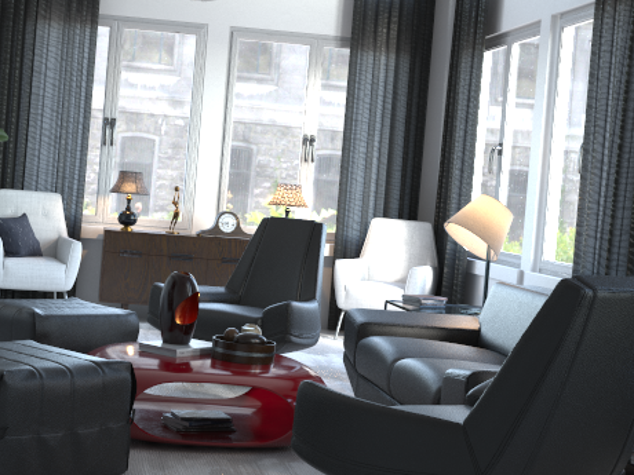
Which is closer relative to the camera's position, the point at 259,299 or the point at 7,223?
the point at 259,299

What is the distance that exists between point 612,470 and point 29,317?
269 centimetres

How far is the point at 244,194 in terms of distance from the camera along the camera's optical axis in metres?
8.65

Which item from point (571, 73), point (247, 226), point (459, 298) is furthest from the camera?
point (247, 226)

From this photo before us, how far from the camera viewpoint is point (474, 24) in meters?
8.12

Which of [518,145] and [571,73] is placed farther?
[518,145]

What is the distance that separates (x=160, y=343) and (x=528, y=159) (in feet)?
11.4

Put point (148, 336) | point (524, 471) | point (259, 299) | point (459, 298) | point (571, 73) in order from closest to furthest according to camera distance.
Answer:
point (524, 471), point (259, 299), point (571, 73), point (148, 336), point (459, 298)

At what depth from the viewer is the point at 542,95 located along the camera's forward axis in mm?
7154

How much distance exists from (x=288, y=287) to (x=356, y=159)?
8.11 ft

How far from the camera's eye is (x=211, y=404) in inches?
203

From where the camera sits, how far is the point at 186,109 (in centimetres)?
854

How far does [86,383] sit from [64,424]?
14 centimetres

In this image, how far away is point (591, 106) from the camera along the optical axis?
6.21m

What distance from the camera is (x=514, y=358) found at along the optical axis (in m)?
3.00

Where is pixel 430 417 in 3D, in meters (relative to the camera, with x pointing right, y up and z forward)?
(0.28, -0.45, 3.10)

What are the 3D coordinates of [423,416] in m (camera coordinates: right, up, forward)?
(0.27, -0.45, 3.11)

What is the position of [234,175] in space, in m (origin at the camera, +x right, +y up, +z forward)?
(-0.58, 0.44, 8.63)

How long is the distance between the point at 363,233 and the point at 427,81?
1.18m

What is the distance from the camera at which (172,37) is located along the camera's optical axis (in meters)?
8.50

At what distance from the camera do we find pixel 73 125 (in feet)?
27.0

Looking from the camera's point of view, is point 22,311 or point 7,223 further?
point 7,223

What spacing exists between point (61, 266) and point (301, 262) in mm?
2026
